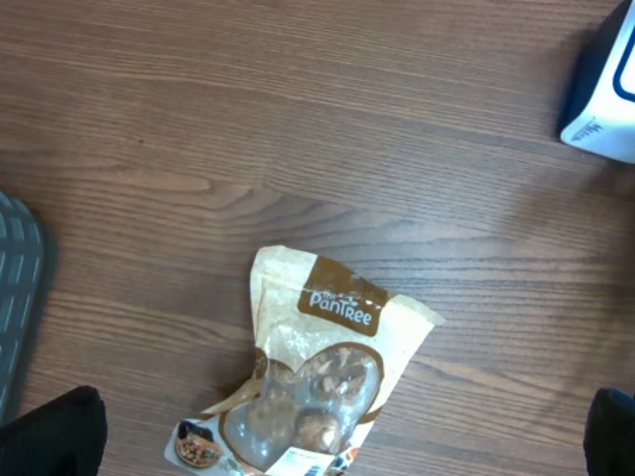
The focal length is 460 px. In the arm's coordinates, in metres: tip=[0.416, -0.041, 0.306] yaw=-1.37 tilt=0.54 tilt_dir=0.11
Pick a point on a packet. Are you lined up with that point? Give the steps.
Packet: at (273, 443)
Where the gripper would land: (320, 324)
Error right in the image ≈ -0.035 m
Error up in the image ≈ -0.088 m
Image right, in the arm's axes = (cos(yaw), sin(yaw)) = (cos(-1.37), sin(-1.37)) = (0.199, -0.980)
Image up, in the arm's axes = (-sin(yaw), cos(yaw)) = (0.980, 0.199)
Move = error right × image right + error up × image up = -0.035 × (0.199, -0.980) + (-0.088) × (0.980, 0.199) = (-0.093, 0.017) m
New position = tip + move = (0.416, -0.041) + (-0.093, 0.017) = (0.323, -0.024) m
Length of the move = √((-0.093)² + 0.017²) = 0.095 m
Lined up (within 0.02 m)? 0.095 ≥ 0.02, so no
